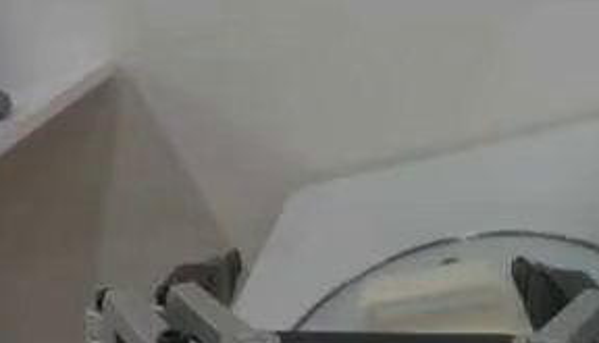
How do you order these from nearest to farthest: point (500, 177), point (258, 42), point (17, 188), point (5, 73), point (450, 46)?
point (500, 177) → point (450, 46) → point (258, 42) → point (5, 73) → point (17, 188)

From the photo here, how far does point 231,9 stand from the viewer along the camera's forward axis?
753mm

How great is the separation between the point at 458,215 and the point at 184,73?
366 mm

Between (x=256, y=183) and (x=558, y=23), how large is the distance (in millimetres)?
392

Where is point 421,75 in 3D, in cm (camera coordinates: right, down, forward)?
(13.2, -10.4, 72.6)

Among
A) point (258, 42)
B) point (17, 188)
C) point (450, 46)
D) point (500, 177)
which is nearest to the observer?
point (500, 177)

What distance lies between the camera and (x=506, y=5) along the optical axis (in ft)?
2.203

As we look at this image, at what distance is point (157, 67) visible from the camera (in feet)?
2.647

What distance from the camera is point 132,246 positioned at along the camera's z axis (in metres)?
0.926

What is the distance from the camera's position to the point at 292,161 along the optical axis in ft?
2.660

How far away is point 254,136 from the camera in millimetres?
810

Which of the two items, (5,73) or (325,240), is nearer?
(325,240)

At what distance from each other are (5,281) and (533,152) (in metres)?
0.750

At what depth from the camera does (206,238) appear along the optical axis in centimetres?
88.9

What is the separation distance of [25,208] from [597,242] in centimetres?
73.0

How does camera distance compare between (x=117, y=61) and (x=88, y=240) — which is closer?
(x=117, y=61)

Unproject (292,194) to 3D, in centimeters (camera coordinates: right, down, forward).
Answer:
(-0.7, 2.5, 82.9)

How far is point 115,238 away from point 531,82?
56.3 centimetres

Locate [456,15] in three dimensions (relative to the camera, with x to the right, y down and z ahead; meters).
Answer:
(0.164, -0.162, 0.689)

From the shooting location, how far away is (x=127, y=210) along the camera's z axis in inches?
35.58

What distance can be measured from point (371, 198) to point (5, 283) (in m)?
0.587

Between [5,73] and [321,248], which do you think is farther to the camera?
[5,73]

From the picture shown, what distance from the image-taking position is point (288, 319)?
1.910 feet
